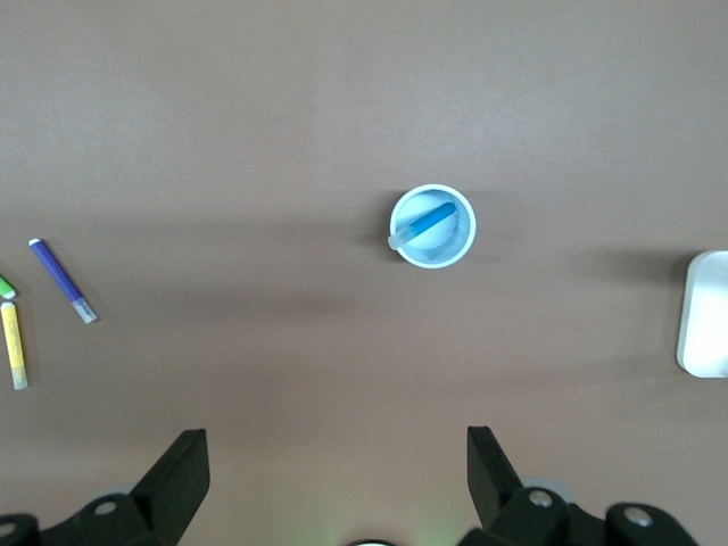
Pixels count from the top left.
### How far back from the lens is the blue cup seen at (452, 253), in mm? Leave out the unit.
488

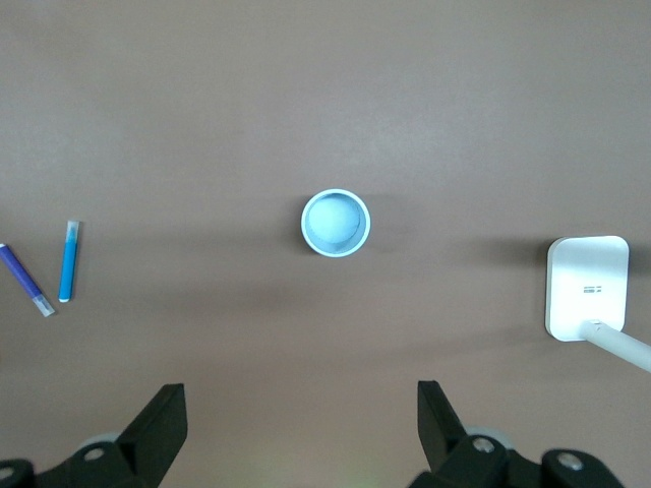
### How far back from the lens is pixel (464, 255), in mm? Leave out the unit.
621

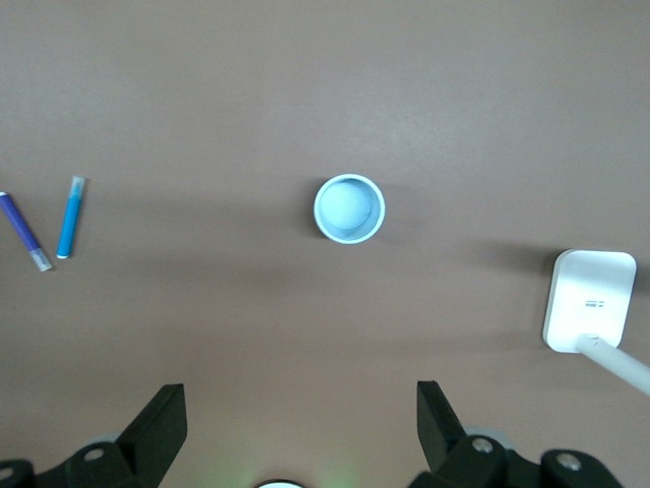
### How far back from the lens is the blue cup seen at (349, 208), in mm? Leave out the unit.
590

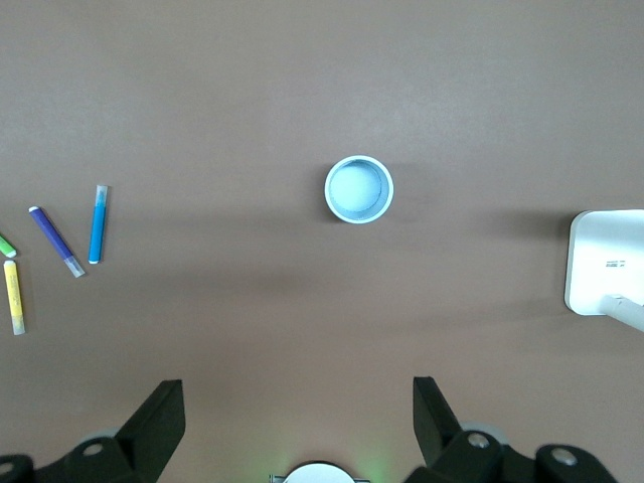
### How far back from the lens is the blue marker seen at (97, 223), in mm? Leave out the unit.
626

